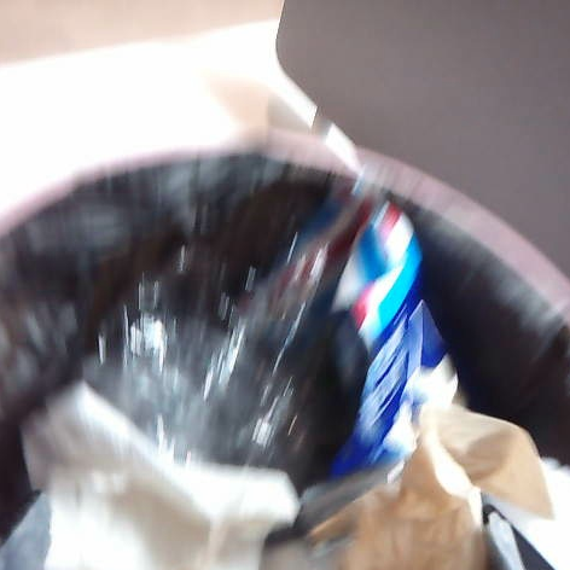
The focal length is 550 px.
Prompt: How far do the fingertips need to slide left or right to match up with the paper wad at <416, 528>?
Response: 1.0 in right

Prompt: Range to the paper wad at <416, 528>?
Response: ~3.5 in

